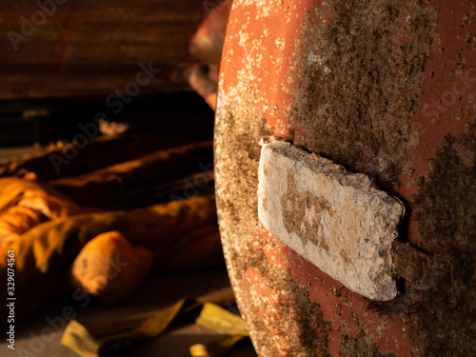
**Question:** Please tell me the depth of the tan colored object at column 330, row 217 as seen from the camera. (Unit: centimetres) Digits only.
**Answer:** 56.6

